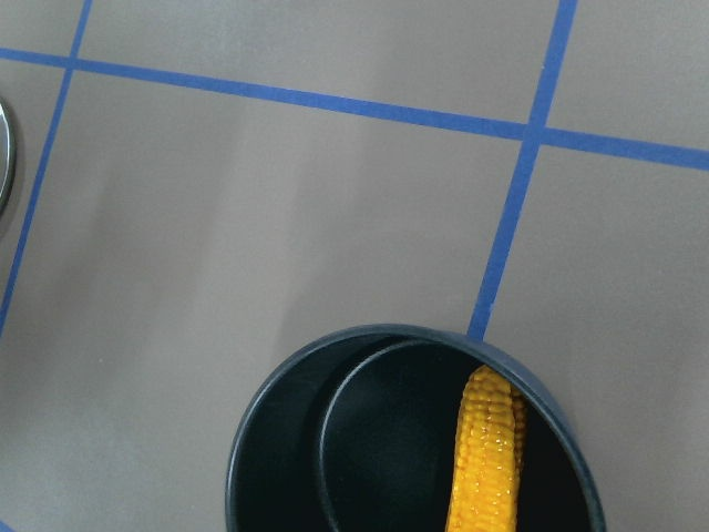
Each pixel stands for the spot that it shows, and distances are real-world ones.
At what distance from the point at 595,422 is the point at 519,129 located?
17.0 centimetres

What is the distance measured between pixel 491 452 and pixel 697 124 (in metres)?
0.20

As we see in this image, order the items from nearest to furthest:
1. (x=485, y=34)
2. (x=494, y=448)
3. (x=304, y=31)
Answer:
(x=494, y=448), (x=485, y=34), (x=304, y=31)

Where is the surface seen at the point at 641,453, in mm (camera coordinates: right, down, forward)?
(149, 99, 265)

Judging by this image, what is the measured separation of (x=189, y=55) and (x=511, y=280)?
0.30 m

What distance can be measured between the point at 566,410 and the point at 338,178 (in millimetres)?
198

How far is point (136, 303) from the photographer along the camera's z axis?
0.40 meters

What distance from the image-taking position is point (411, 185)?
0.32 m

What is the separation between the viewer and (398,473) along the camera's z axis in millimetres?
308

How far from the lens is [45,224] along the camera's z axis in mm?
449

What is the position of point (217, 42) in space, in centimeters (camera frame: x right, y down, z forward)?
(-10.6, -17.1, 39.3)

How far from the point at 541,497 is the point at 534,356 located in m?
0.07

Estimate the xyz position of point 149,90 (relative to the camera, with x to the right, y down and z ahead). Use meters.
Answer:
(-0.168, -0.142, 0.416)

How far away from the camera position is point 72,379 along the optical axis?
42.2 centimetres

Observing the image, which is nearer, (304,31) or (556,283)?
(556,283)

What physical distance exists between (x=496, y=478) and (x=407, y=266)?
13.0cm

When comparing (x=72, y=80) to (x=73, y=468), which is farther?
(x=72, y=80)

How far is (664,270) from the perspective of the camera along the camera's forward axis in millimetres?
267

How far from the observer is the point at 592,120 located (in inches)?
11.29

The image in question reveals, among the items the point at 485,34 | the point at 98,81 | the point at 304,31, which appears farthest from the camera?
the point at 98,81

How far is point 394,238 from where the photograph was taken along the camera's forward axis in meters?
0.33

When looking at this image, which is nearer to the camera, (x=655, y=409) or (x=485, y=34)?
(x=655, y=409)

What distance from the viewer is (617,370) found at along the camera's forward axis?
0.892 ft
